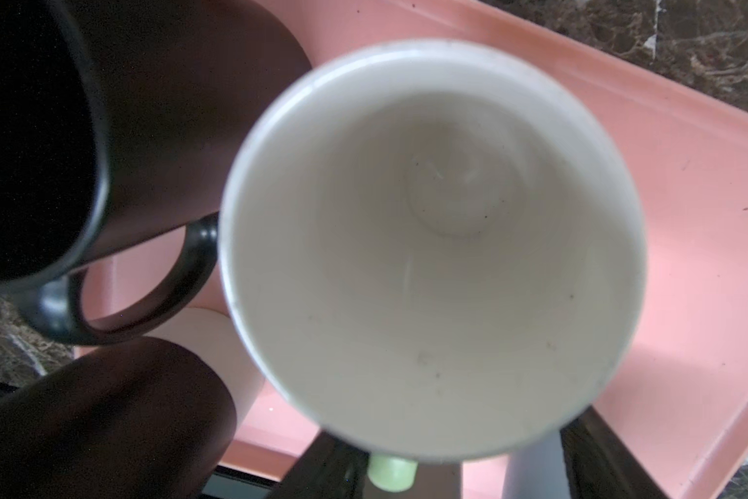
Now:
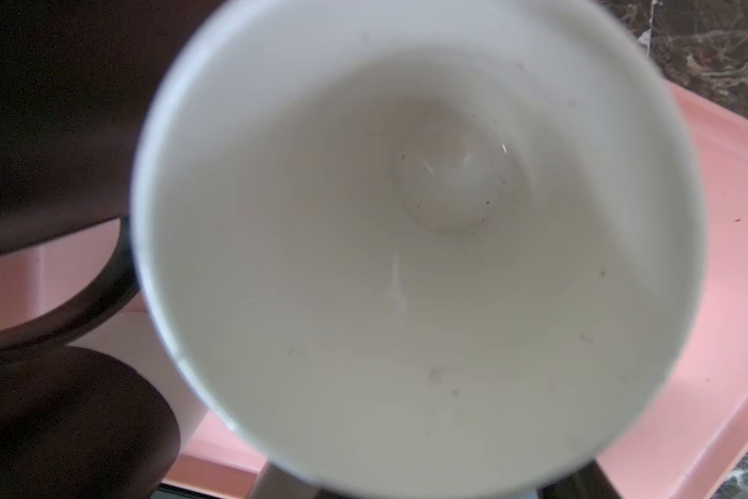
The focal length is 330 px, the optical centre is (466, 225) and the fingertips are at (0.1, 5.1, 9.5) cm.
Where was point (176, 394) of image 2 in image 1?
[234, 380]
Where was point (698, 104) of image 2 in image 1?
[703, 102]
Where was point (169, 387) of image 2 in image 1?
[228, 374]
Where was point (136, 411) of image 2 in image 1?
[204, 393]
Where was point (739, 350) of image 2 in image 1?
out of view
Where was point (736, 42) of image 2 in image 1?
[737, 42]
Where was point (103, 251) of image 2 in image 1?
[172, 253]
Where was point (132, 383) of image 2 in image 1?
[199, 369]
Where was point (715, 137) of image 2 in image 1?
[721, 131]
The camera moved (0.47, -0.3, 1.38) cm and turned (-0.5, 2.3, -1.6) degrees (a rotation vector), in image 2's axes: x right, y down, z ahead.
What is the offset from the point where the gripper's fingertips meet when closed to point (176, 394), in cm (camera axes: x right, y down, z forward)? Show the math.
In image 1: (234, 380)
Lens distortion: small
Corrected for the turn = (234, 380) rotated by (0.5, -2.3, 1.6) degrees = (210, 374)
Shift in x = 210 − 176 = 34 px
Pixels from centre = 210 − 466 = -256 px
Depth = (focal length × move right − pixels from centre × move ahead) ÷ shift = (330 × 0.47 − (-256) × 1.38) ÷ 34 = (155.1 − (-353.28)) ÷ 34 = 508.38 ÷ 34 = 15.0 cm
Right of the camera ≈ -13.2 cm
Down from the camera ≈ 7.1 cm
From the fingertips = (right, down, depth) − fingertips = (-13.2, 7.1, 15.0) − (0.1, 5.1, 9.5) = (-13.3, 2.0, 5.5) cm
Would the fingertips close on that exact spot? no
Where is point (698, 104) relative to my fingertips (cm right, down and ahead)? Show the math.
In image 1: (703, 102)
Lens distortion: small
Corrected for the turn = (703, 102) rotated by (0.5, -2.3, 1.6) degrees = (687, 108)
Shift in x = 687 − 698 = -11 px
Pixels from centre = 687 − 466 = 221 px
Depth = (focal length × move right − pixels from centre × move ahead) ÷ shift = (330 × 0.47 − 221 × 1.38) ÷ (-11) = (155.1 − 304.98) ÷ (-11) = -149.88 ÷ (-11) = 13.6 cm
Right of the camera ≈ 9.6 cm
Down from the camera ≈ -4.7 cm
From the fingertips = (right, down, depth) − fingertips = (9.6, -4.7, 13.6) − (0.1, 5.1, 9.5) = (9.5, -9.8, 4.1) cm
Would the fingertips close on that exact spot? no
